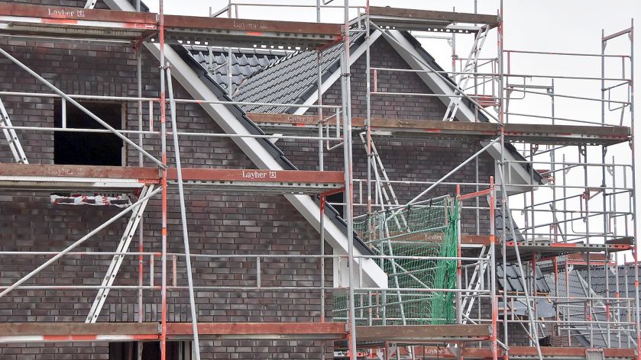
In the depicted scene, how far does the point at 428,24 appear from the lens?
2194 centimetres

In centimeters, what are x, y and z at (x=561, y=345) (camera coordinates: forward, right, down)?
(2266, 402, 277)

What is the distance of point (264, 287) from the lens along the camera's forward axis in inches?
682

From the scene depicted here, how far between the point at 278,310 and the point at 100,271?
238 cm

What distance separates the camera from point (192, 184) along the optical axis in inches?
633

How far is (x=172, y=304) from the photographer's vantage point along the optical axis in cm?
1702

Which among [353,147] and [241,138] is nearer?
[241,138]

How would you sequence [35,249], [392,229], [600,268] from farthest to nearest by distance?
[600,268], [392,229], [35,249]

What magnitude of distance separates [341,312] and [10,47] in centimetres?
597

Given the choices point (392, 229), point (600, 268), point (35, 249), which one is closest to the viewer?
point (35, 249)

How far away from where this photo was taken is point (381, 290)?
1681cm

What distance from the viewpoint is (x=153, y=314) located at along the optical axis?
16.9m

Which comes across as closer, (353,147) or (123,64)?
(123,64)

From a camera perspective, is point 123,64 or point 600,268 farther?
point 600,268

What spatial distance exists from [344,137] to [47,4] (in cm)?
430

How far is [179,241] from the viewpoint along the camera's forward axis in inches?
678

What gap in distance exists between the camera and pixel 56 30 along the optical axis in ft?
53.2

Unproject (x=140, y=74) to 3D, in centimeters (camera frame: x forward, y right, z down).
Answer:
(1708, -228, -134)

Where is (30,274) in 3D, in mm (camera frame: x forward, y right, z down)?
(15106, -3237, 1055)

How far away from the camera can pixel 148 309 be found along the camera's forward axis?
1685 centimetres

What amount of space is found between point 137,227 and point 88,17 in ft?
9.03

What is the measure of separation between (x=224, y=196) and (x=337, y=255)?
1.80 metres

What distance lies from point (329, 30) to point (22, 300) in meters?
5.02
